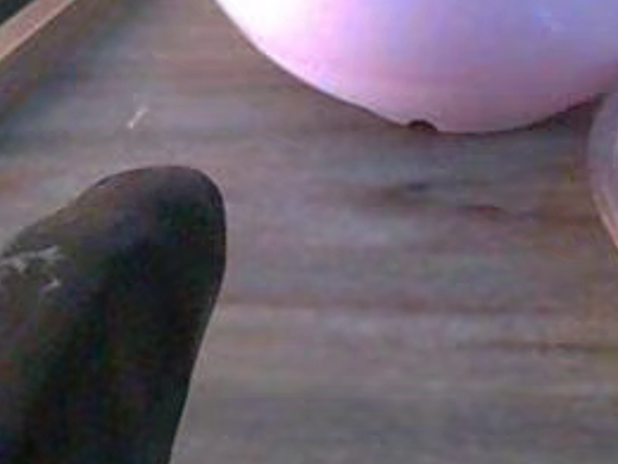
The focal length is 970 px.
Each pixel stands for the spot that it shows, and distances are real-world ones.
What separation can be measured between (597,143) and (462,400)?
5.2 centimetres

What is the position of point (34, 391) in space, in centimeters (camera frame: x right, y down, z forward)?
(-1.7, 1.0, 6.6)

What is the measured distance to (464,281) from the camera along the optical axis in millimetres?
183

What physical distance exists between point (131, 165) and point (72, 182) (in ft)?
0.043

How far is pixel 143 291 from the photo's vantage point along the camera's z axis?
0.267 feet

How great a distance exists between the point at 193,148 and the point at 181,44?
0.059 metres

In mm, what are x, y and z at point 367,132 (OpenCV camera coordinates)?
(14, -24, 230)

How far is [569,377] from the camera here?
15.9cm

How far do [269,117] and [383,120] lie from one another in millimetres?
29

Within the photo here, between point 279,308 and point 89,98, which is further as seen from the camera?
point 89,98

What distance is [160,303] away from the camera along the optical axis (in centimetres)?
8.6

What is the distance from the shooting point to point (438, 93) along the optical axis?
19.6cm

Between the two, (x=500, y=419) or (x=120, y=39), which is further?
(x=120, y=39)

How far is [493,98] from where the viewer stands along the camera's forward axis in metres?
0.196

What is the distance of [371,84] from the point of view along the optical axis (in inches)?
7.82

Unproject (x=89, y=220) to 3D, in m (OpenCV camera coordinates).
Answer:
(-0.018, -0.001, 0.082)

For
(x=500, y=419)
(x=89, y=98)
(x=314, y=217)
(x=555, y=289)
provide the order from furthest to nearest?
(x=89, y=98), (x=314, y=217), (x=555, y=289), (x=500, y=419)

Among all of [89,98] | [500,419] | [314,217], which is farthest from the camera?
[89,98]

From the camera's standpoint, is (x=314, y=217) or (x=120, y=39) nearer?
(x=314, y=217)

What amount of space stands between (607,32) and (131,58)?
0.142 meters

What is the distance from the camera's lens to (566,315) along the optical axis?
171 millimetres

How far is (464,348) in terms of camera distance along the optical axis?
0.168m

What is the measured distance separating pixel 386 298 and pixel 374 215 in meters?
0.027
